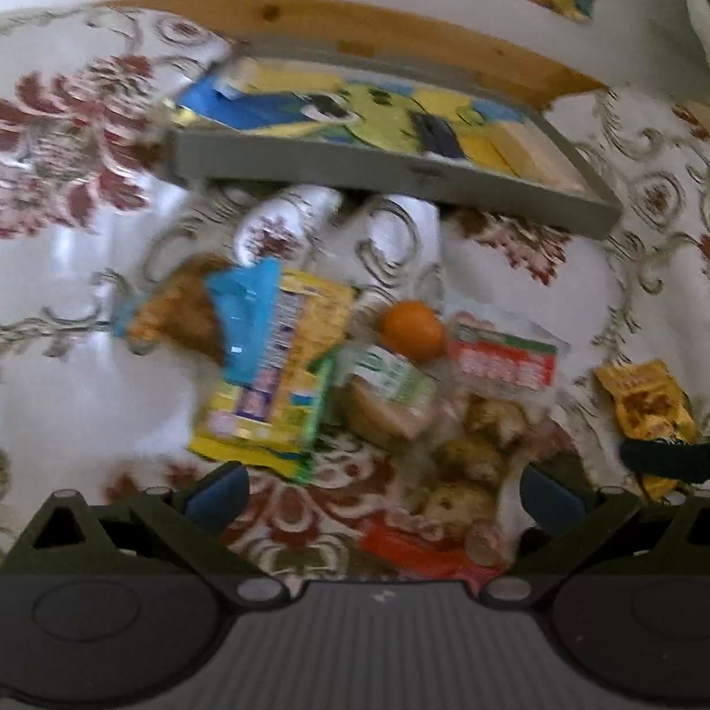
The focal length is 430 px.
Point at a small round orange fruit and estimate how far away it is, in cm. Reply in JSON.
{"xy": [414, 330], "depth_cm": 23.0}
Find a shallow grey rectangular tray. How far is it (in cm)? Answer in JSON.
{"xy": [382, 174], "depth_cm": 26.8}
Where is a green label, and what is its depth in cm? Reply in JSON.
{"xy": [388, 395], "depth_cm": 19.8}
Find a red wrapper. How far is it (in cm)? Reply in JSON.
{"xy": [422, 550], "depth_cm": 15.8}
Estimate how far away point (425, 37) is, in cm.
40.9
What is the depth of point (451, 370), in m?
0.229
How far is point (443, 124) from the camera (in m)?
0.377
